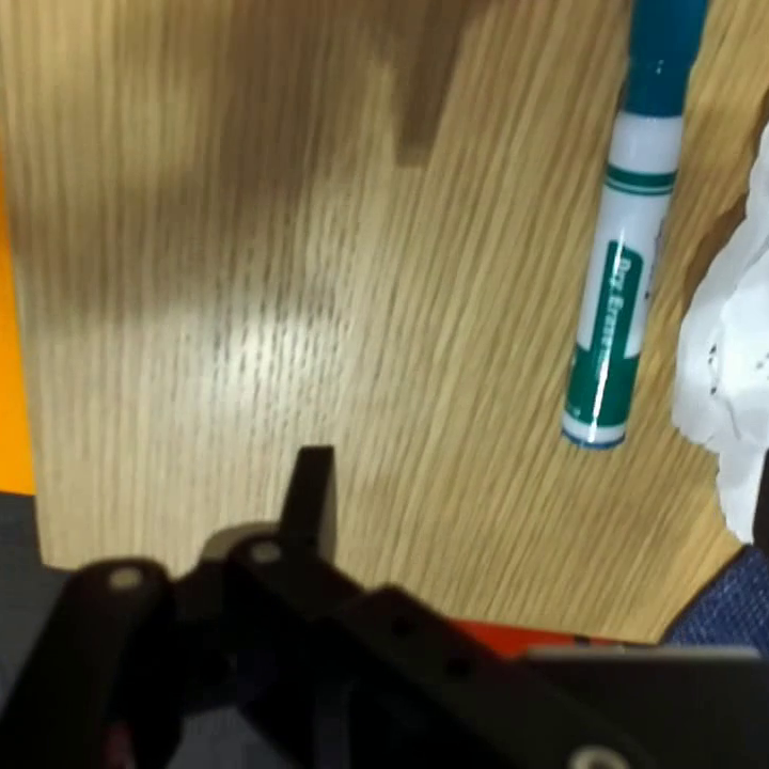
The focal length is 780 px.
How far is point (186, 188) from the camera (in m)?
0.201
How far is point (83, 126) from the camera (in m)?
0.192
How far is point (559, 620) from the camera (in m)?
0.301
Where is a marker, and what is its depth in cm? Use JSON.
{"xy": [615, 279], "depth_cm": 20.9}
